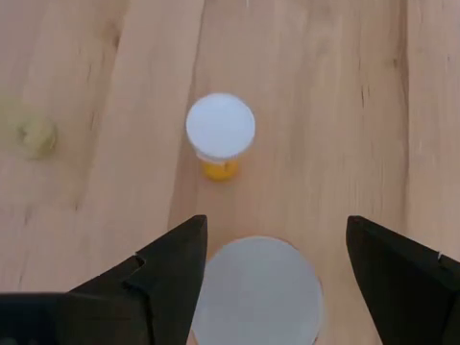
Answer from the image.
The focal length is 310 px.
If the bottle at <15, 128>'s image x-coordinate (increasing rightward) were mistakenly reported using the white cap at <220, 123>'s, would the value be too large or too small?
too large

If motion from the bottle at <15, 128>'s position to the white cap at <220, 123>'s position continued one more equal step, would it end up to the right or left of the white cap at <220, 123>?
right

